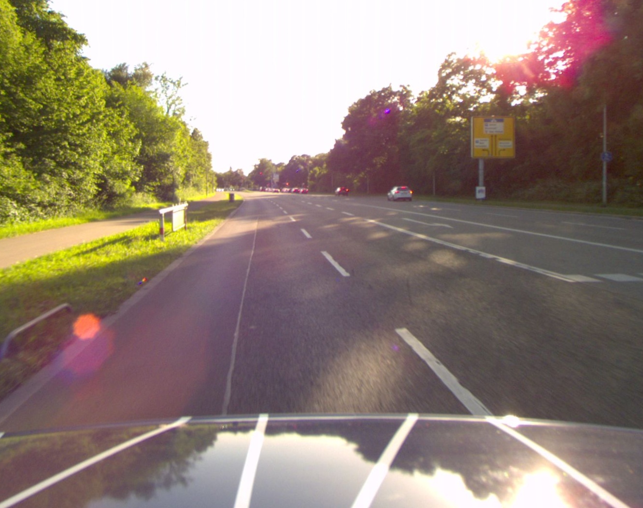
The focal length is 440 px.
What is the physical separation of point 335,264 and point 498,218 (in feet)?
46.8

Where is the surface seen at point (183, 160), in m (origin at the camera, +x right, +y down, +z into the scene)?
(-12.88, -8.50, 38.38)

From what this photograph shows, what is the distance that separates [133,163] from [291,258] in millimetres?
22946

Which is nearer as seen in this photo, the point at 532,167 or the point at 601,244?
the point at 601,244

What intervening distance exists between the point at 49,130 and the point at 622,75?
98.1ft

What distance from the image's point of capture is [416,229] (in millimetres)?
16592

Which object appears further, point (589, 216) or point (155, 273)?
point (589, 216)

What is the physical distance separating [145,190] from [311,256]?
96.3ft

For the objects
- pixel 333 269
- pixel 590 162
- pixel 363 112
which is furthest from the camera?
pixel 363 112

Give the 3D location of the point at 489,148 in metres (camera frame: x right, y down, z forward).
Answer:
(12.10, -7.92, 33.82)

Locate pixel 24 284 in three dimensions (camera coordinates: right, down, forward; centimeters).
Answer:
(-516, 54, 716)

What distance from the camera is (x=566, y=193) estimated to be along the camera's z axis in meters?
31.5

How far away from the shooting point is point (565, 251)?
11.4 meters

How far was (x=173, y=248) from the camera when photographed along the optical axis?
11.7m

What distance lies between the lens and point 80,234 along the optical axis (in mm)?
14644

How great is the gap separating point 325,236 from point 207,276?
276 inches

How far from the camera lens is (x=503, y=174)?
39.3 metres

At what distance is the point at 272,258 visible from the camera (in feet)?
34.9

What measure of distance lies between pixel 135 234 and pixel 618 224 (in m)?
17.6

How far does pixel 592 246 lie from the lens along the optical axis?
39.4ft

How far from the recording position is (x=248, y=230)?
1706 cm

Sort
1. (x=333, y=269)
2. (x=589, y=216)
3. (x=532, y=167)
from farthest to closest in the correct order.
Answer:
(x=532, y=167)
(x=589, y=216)
(x=333, y=269)

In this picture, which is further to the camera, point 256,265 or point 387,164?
point 387,164
